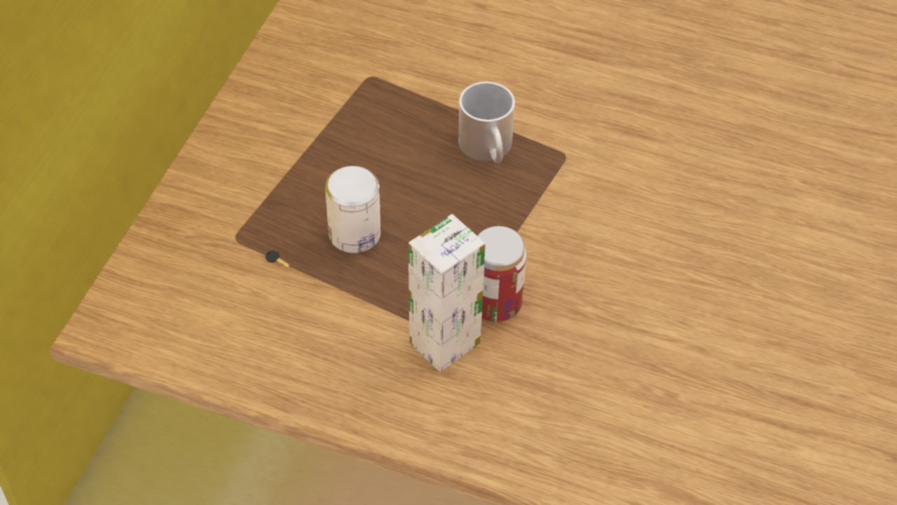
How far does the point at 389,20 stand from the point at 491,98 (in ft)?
0.941

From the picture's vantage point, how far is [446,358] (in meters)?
1.962

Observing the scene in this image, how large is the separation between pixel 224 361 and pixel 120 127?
587 millimetres

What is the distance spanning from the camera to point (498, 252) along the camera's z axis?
194.0 centimetres

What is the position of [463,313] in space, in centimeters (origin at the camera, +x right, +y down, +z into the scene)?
(2.0, 8.0, 191.6)

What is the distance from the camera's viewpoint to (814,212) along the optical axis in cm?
216.2

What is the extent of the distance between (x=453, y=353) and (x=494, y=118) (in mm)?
447

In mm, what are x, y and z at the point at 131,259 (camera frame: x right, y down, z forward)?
(-449, 9, 2089)

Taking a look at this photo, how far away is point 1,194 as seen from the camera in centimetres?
208.9

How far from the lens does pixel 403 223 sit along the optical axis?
7.008ft

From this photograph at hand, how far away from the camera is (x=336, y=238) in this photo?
2.083 meters

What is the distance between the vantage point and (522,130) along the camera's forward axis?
88.84 inches

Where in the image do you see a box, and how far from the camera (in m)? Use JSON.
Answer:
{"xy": [446, 292], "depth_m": 1.846}

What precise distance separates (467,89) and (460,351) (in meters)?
0.429

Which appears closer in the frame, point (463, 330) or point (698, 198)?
point (463, 330)

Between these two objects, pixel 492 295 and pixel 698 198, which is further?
pixel 698 198

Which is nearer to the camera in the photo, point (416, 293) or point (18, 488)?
point (416, 293)

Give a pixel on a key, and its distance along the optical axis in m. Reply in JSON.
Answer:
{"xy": [275, 258], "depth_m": 2.088}

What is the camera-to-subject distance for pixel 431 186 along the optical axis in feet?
7.155
